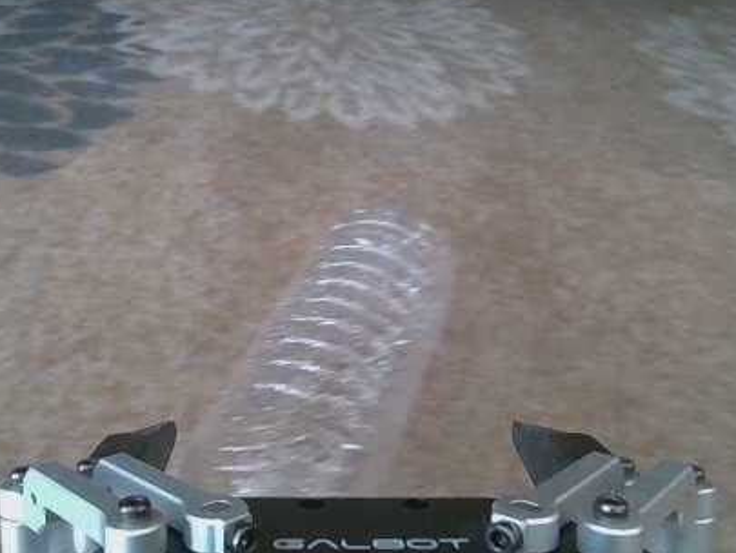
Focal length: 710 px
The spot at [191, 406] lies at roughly 11.2 in from the camera.
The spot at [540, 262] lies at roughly 15.5 in from the camera.
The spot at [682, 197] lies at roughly 18.3 in from the camera.
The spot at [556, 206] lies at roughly 17.1 in from the camera.
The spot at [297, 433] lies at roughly 11.1 in from the camera.
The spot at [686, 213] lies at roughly 17.8 in from the camera.
